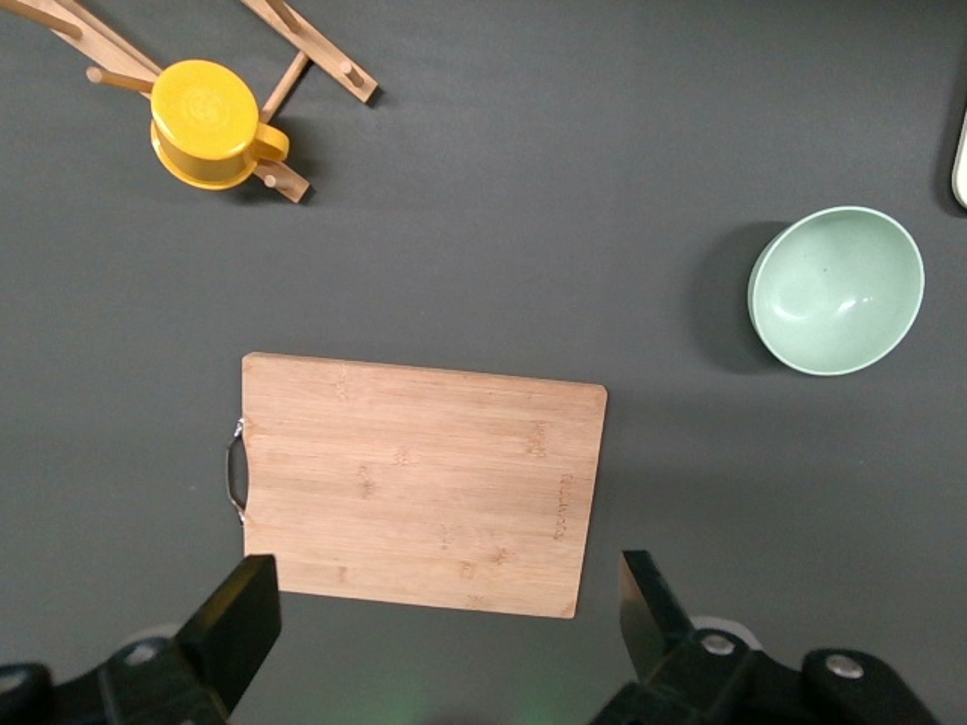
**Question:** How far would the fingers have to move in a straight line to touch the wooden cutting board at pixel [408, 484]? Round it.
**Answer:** Approximately 40 cm

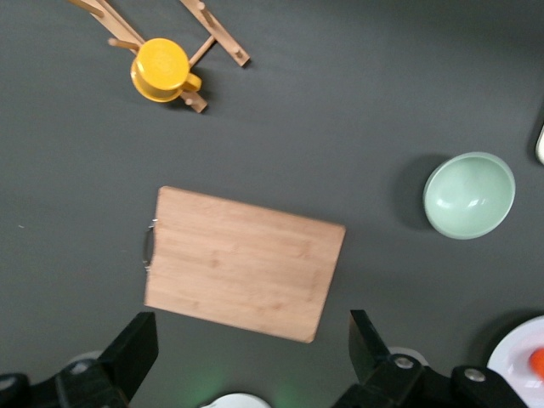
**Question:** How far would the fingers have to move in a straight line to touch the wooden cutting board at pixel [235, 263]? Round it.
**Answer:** Approximately 45 cm

